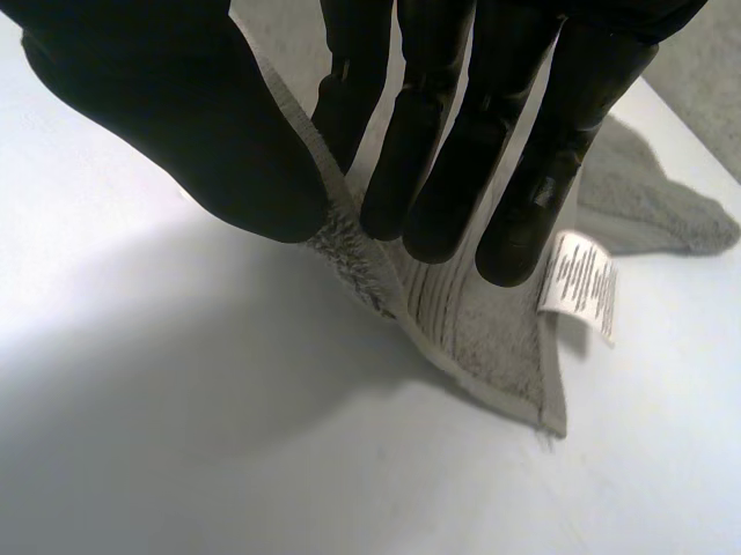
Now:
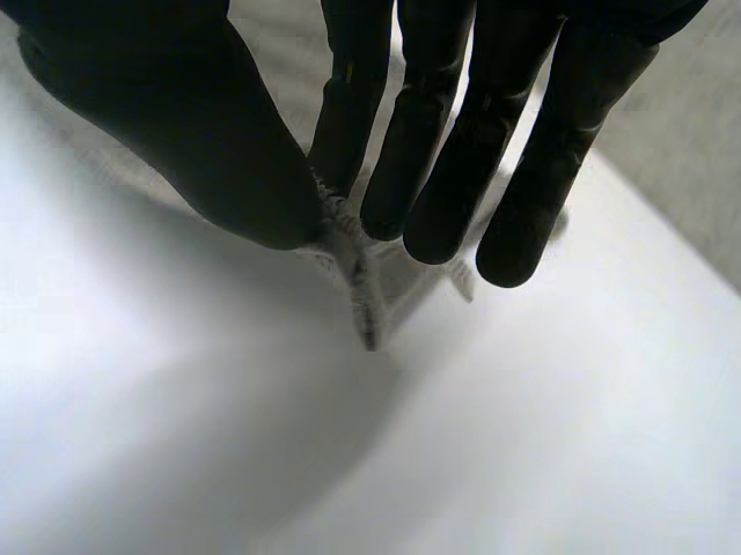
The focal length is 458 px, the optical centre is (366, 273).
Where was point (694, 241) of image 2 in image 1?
out of view
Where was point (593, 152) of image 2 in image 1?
[714, 161]
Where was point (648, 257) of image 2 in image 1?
out of view
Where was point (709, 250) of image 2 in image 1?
out of view
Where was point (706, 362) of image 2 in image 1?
out of view
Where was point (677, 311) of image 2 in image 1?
out of view
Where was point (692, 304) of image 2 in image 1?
out of view
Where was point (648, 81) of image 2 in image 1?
out of view
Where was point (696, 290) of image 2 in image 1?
out of view
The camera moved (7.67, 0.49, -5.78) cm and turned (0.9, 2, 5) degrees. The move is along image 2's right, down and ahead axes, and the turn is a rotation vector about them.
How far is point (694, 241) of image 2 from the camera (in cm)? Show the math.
Same point in image 1: out of view, so can't triangulate
Depth by eye ≈ 57.7 cm
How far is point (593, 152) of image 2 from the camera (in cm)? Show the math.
Same point in image 1: (714, 161)
Lens distortion: small
With the camera's turn undone = (714, 161) rotated by (-0.9, -2, -5) degrees = (678, 143)
Parallax in x = 678 - 593 = 85 px
Pixels from centre = 678 - 366 = 312 px
Depth = (focal length · move right - pixels from centre · move ahead) / parallax = (458 · 7.67 - 312 · (-5.78)) / 85 = (3512.86 - (-1803.36)) / 85 = 5316.22 / 85 = 62.5 cm
